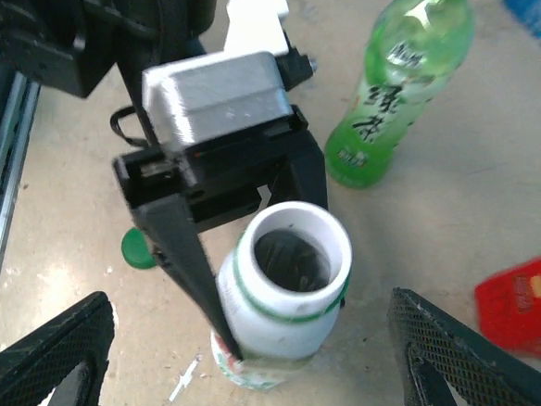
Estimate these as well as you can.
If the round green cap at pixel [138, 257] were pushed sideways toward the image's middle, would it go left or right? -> Right.
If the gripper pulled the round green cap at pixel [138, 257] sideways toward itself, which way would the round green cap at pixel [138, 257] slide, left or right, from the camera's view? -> Right.
